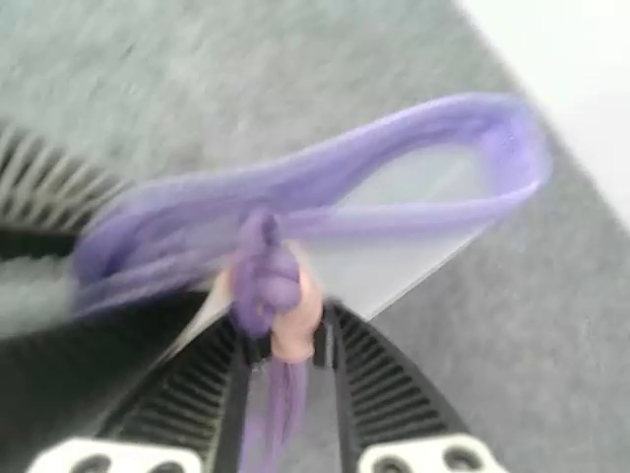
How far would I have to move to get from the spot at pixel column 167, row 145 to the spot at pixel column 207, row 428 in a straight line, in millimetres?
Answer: 264 millimetres
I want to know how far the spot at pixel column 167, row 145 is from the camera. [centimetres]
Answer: 31 centimetres
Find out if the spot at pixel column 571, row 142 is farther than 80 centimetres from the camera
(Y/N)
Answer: N
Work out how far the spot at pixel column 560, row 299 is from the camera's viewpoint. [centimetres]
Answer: 38 centimetres
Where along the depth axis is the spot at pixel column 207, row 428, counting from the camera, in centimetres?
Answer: 8 centimetres
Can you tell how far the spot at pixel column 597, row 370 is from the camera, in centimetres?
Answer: 37 centimetres
